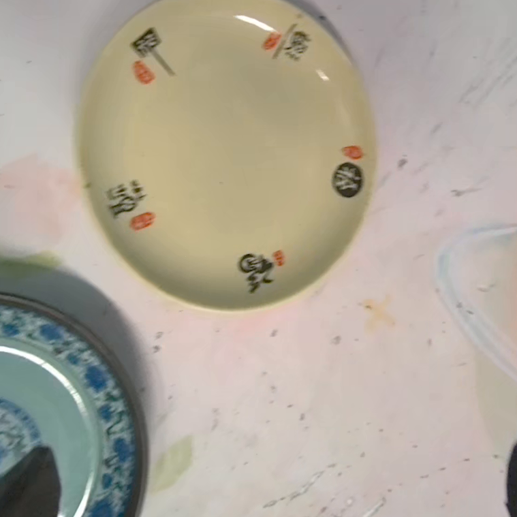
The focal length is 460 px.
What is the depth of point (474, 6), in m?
0.299
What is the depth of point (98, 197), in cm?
22.4
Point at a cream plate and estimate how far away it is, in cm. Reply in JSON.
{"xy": [225, 158], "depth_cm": 24.6}
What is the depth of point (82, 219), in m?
0.224
